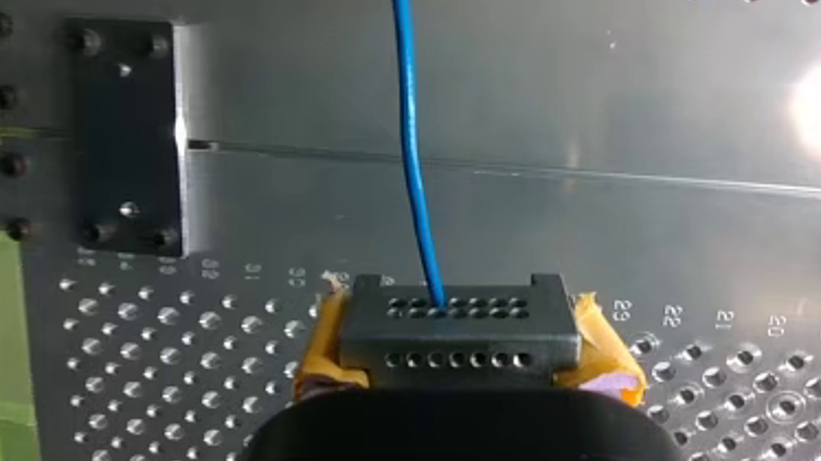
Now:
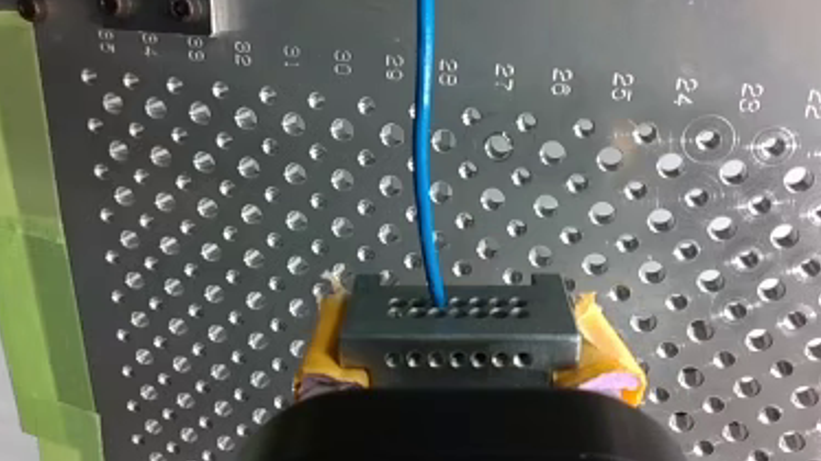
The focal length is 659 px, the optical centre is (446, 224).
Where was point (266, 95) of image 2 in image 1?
[229, 302]
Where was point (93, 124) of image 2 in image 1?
[69, 323]
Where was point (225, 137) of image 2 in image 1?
[190, 334]
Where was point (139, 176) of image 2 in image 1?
[109, 367]
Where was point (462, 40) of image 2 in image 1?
[395, 263]
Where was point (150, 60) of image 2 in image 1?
[125, 272]
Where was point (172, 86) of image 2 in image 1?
[144, 294]
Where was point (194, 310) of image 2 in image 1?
out of view
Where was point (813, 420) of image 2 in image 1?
out of view
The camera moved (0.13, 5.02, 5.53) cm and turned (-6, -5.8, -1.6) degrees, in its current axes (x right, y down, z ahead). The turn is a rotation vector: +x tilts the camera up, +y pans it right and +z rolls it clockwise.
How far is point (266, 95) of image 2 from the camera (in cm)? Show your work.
In image 1: (229, 302)
Lens distortion: small
Corrected for the turn = (229, 302) rotated by (6, 5.8, 1.6) degrees = (301, 226)
Shift in y = 226 - 95 = 131 px
Pixels from centre = 226 - 224 = 2 px
Depth = (focal length · move down - pixels from centre · move ahead) / shift = (659 · 5.02 - 2 · 5.53) / 131 = (3308.18 - 11.06) / 131 = 3297.12 / 131 = 25.2 cm
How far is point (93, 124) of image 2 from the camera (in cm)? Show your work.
In image 1: (69, 323)
Lens distortion: small
Corrected for the turn = (69, 323) rotated by (6, 5.8, 1.6) degrees = (154, 241)
Shift in y = 241 - 124 = 117 px
Pixels from centre = 241 - 224 = 17 px
Depth = (focal length · move down - pixels from centre · move ahead) / shift = (659 · 5.02 - 17 · 5.53) / 117 = (3308.18 - 94.01) / 117 = 3214.17 / 117 = 27.5 cm
